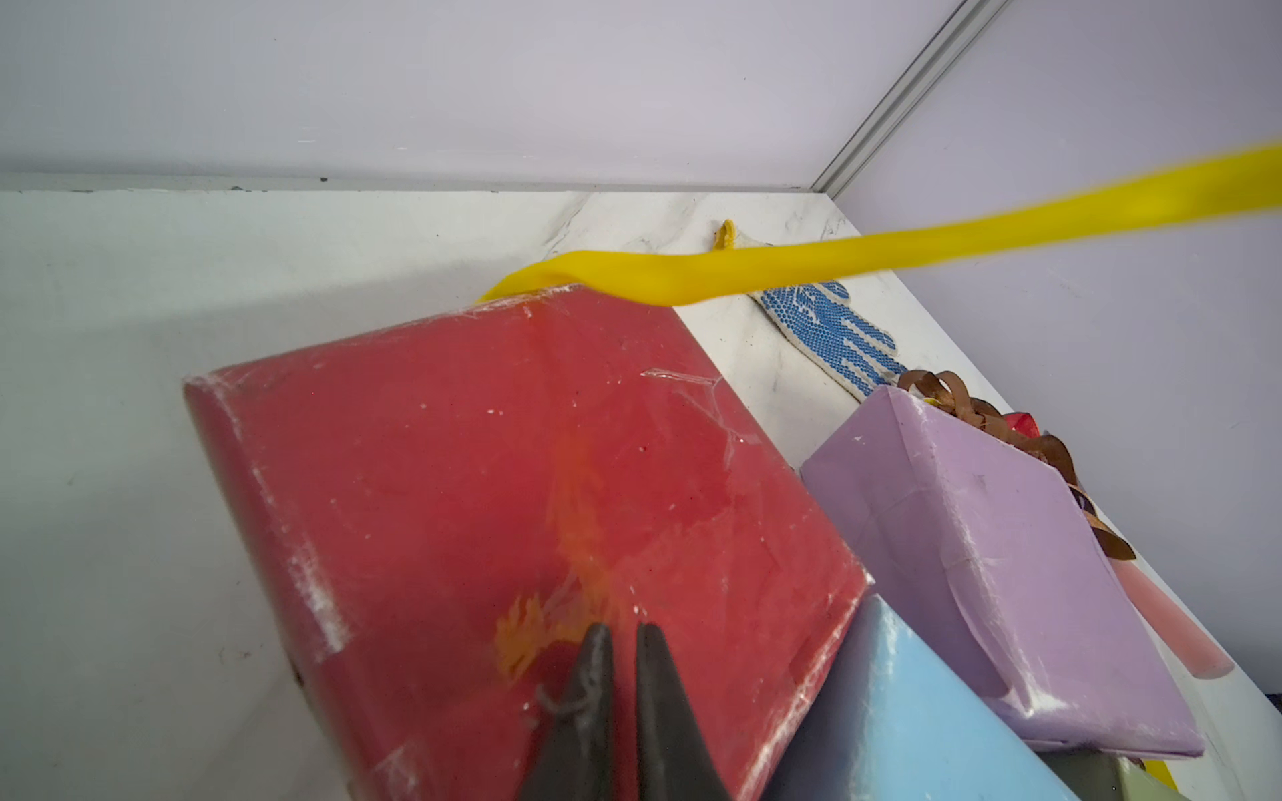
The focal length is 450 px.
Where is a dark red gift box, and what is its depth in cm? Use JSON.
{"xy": [484, 486], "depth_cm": 10.4}
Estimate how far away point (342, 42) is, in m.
0.211
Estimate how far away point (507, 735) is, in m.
0.082
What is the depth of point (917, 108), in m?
0.564
